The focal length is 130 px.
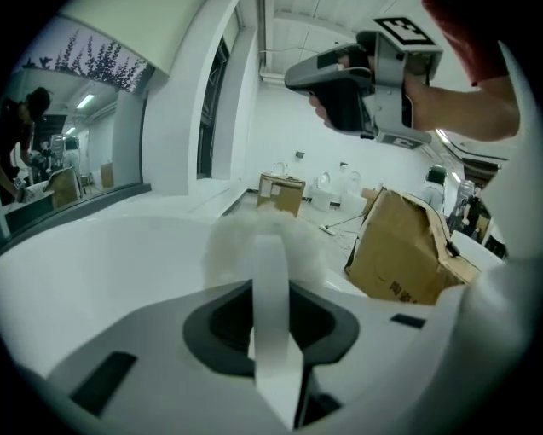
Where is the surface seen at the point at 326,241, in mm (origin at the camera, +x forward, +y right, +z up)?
(1325, 603, -265)

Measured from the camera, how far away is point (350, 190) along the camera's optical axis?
2.79 metres

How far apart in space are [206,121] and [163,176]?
90.7cm

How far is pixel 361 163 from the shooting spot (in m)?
2.71

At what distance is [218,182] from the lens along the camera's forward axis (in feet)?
4.27

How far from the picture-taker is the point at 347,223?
2.02 metres

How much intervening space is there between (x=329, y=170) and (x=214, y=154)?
2.52 meters

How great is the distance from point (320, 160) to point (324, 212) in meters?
1.25

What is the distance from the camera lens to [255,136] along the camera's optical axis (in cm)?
243.8

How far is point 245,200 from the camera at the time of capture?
2.28 m

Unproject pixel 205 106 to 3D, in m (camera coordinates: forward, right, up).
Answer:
(1.004, -0.691, 1.169)

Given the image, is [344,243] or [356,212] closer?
[344,243]

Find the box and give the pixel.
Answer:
[404,256]

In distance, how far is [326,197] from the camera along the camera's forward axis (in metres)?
2.37

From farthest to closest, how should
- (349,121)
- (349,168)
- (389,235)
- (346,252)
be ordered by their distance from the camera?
1. (349,168)
2. (346,252)
3. (389,235)
4. (349,121)

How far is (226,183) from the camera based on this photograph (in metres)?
1.34

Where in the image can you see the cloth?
(230,247)

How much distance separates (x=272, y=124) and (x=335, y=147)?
1.50 meters

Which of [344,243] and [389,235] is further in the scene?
[344,243]
